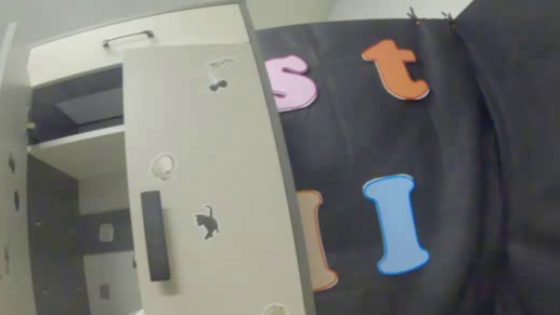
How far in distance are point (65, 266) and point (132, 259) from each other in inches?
7.12

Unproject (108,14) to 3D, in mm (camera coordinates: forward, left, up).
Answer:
(2170, 1187, 1279)

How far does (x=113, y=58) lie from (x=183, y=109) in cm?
27.3

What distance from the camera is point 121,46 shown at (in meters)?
0.673

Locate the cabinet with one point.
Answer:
(130,44)

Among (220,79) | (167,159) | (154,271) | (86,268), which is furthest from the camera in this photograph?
(86,268)

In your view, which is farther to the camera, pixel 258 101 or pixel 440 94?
pixel 440 94

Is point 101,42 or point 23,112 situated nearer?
point 23,112

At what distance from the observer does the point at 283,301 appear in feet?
1.617

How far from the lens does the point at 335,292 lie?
2.922 feet

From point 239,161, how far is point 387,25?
3.419ft

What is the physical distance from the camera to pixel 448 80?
113.1cm

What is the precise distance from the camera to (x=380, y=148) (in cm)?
104.2

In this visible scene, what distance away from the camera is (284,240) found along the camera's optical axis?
0.535m

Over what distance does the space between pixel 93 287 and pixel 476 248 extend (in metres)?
1.127

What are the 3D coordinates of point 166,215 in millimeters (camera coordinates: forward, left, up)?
(467, 162, -93)

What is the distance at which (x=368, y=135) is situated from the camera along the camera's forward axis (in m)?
1.057

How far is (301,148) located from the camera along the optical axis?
1037mm
